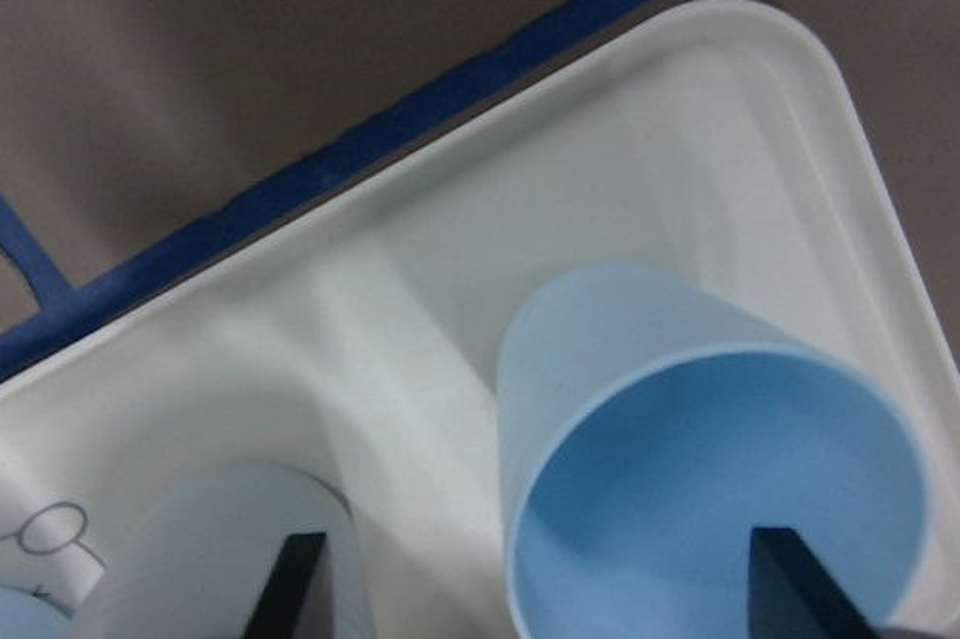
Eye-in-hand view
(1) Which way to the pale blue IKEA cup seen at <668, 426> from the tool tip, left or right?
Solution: Right.
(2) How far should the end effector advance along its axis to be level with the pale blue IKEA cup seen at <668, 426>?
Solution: Approx. 7.0 centimeters.
